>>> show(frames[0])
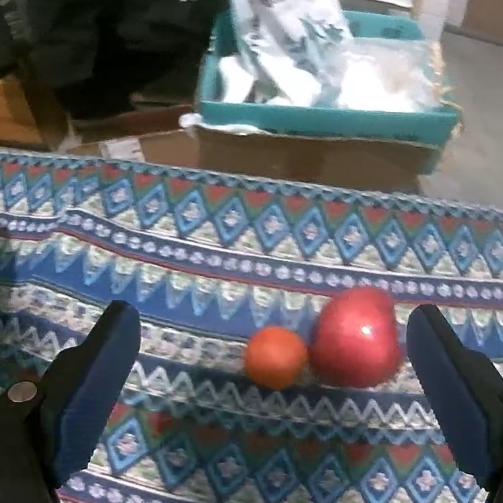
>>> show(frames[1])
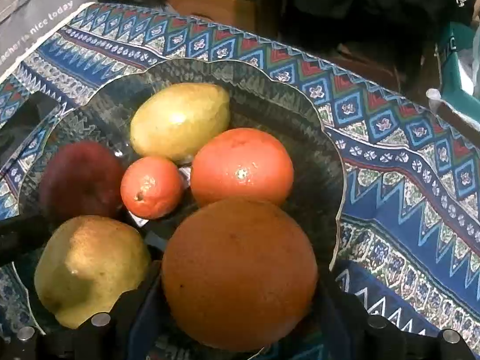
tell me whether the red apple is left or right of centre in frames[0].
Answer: right
